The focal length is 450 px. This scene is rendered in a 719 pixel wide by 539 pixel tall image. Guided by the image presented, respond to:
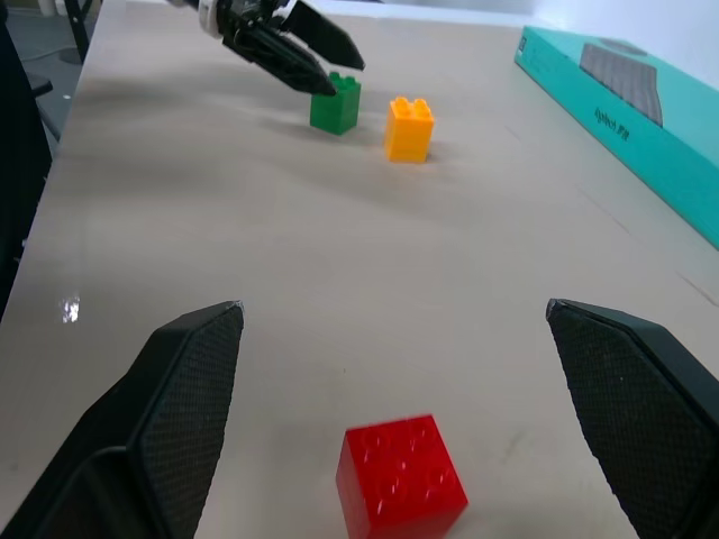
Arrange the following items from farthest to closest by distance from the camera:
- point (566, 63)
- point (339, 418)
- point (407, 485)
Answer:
point (566, 63)
point (339, 418)
point (407, 485)

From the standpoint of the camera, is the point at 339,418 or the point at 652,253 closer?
the point at 339,418

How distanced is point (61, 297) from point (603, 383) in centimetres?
22.3

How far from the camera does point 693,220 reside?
1.079ft

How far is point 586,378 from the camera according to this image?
85 mm

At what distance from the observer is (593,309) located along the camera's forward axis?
3.41 inches

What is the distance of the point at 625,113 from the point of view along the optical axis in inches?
15.16

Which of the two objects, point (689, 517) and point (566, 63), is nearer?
point (689, 517)

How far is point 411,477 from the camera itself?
13.0cm

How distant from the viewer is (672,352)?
0.070 m

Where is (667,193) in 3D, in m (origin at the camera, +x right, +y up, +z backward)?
(0.250, 0.060, -0.349)

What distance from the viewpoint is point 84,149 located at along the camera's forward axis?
0.972 feet

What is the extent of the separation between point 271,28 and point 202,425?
0.987 ft

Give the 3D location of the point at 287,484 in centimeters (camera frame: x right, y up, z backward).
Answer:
(-2.4, -7.6, -15.5)

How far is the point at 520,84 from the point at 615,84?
12.3cm

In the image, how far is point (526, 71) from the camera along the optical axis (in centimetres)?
53.6

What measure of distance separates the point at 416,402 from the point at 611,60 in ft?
1.549
